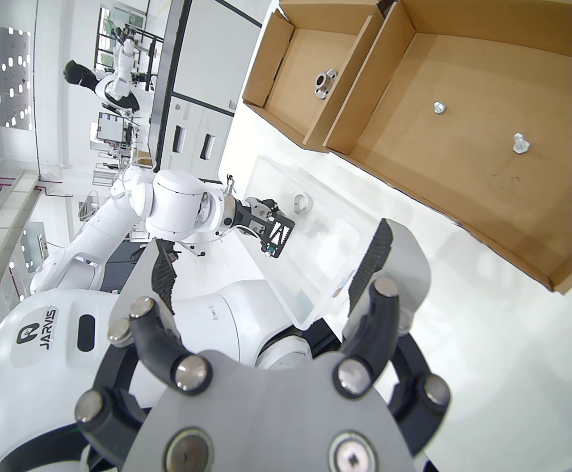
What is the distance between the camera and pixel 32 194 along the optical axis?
4.815 m

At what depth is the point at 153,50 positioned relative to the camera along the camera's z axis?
2.576 meters

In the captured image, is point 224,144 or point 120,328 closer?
point 120,328

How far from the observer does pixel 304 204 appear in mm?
468

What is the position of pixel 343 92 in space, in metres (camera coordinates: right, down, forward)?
(0.117, -0.229, 0.344)

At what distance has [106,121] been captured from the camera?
4824 mm

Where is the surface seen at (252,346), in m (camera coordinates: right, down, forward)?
(-0.045, 0.249, 0.456)

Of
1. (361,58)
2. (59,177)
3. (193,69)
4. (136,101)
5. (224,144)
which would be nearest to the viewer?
(361,58)

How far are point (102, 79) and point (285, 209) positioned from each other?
7.448 ft

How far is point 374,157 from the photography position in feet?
1.134

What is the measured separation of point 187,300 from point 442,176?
1.761 ft

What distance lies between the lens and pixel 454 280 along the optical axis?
0.260 metres

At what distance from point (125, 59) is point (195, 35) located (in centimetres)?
117.8

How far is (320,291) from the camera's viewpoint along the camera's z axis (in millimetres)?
436

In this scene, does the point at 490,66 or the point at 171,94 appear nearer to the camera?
the point at 490,66

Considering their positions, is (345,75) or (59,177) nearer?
(345,75)

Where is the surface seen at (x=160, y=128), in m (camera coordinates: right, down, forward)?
(-0.465, -0.418, 0.869)

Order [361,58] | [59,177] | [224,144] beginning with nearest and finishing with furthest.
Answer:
[361,58] → [224,144] → [59,177]

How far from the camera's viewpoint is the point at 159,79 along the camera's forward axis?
90.3 cm

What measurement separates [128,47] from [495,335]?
2.376m

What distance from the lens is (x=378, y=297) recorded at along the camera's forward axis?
71mm

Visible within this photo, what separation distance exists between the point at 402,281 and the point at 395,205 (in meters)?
0.288

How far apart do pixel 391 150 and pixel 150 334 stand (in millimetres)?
375
